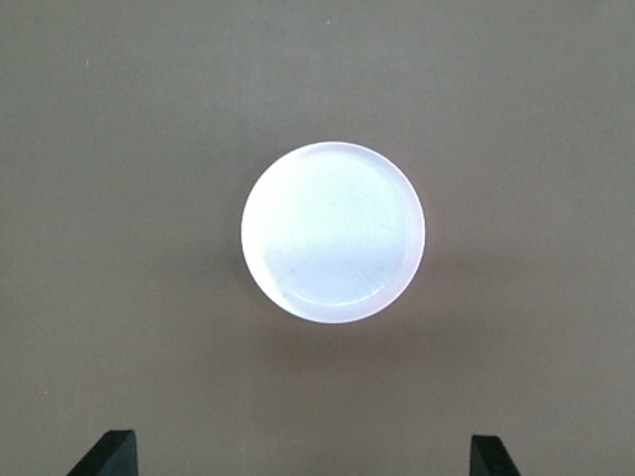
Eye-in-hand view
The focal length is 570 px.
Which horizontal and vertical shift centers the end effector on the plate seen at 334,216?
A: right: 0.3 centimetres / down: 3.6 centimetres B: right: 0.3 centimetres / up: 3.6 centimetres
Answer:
B
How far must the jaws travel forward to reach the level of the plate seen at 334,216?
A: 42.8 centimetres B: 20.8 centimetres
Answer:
A
